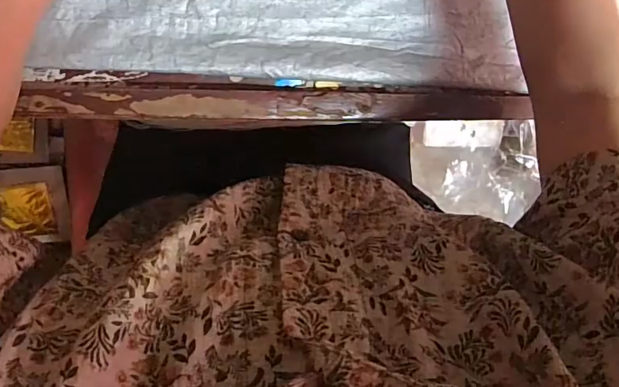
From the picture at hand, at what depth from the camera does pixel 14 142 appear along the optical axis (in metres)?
0.705

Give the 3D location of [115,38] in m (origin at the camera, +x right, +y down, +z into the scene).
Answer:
(-0.122, -0.098, 0.286)

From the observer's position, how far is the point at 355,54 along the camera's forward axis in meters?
0.341

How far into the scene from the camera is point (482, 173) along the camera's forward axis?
130.6 centimetres

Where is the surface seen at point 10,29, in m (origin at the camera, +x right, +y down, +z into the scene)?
(-0.157, -0.084, 0.215)

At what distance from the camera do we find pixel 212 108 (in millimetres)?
311

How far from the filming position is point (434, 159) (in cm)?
123.7

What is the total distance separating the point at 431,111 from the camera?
15.13 inches

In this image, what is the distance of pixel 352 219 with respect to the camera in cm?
34.5

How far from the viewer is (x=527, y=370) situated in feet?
0.713

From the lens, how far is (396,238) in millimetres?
308
